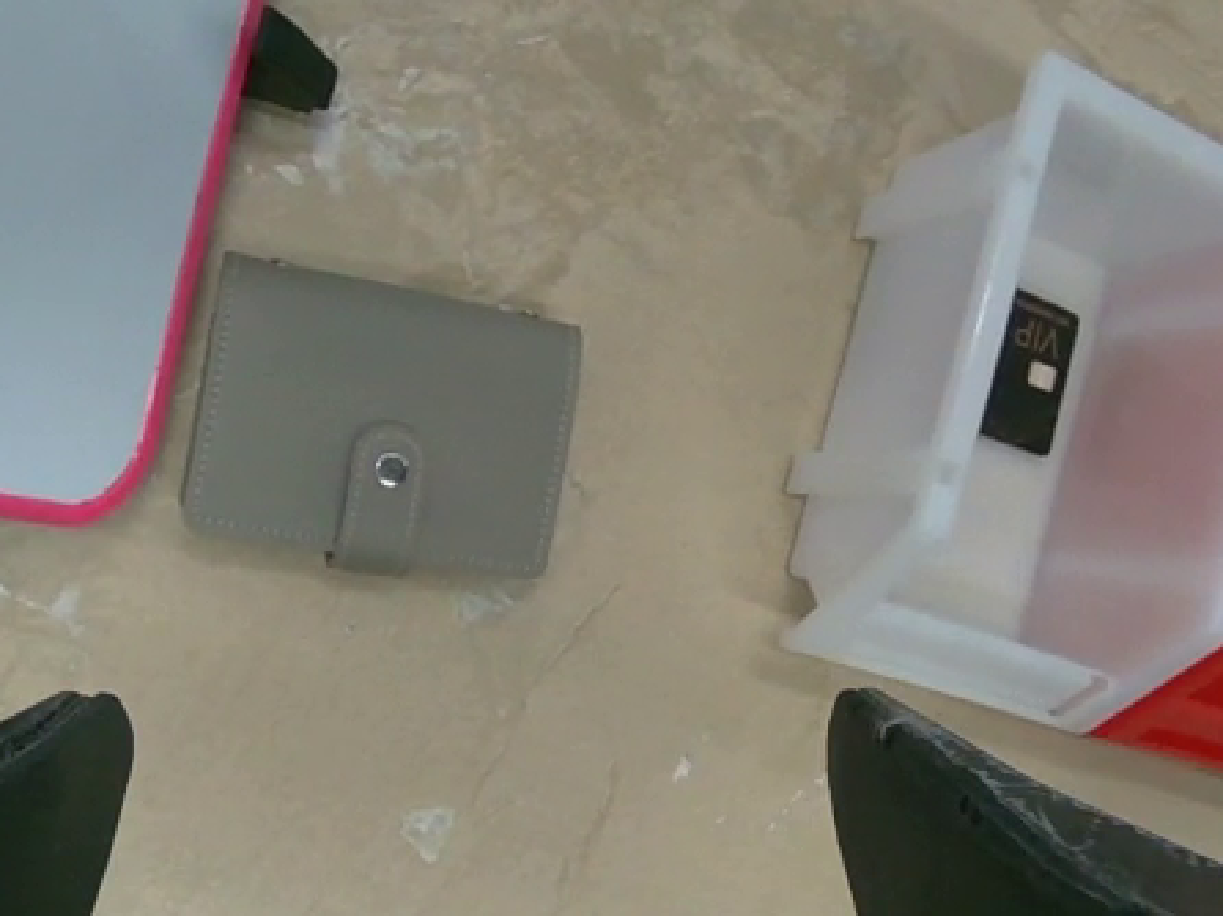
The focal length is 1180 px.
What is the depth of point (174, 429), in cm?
32.8
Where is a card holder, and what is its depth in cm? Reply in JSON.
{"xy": [451, 410], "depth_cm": 33.4}
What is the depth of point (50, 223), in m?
0.264
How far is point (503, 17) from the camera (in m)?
0.355
